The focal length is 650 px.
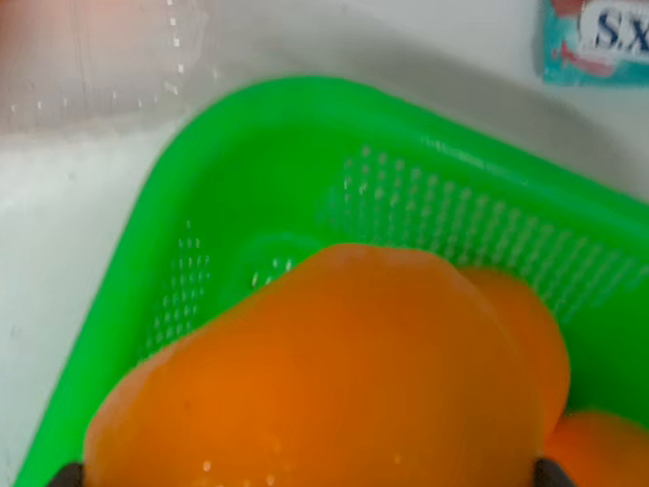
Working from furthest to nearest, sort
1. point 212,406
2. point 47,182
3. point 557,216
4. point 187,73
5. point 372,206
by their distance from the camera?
point 187,73 > point 47,182 > point 372,206 > point 557,216 > point 212,406

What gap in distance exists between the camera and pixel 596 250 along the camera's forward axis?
0.272 meters

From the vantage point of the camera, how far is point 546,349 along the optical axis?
0.906ft

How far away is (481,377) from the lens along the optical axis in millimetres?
92

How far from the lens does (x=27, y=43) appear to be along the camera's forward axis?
1.034 feet

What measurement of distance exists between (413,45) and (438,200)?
0.423 ft

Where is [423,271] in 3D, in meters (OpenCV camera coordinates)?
(0.015, 0.003, 0.099)

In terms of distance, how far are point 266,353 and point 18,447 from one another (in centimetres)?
24.1

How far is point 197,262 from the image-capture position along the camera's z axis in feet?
0.834

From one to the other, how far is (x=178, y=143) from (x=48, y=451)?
96mm

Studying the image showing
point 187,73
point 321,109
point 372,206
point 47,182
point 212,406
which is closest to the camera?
point 212,406

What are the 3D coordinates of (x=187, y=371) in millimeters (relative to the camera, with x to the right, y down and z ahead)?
(-18, 15, 86)

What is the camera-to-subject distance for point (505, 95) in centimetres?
37.0

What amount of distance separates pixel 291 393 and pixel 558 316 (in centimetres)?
26.9

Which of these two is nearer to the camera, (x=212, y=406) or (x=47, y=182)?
(x=212, y=406)

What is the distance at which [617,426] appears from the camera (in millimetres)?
282

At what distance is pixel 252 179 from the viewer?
0.259 meters

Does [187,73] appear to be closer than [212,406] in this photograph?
No

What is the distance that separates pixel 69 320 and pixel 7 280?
33mm

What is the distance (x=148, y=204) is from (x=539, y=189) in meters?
0.147

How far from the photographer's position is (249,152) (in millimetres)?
240

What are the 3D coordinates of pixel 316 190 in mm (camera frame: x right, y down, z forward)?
(-4, -23, 281)

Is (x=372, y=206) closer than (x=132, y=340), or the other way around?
(x=132, y=340)
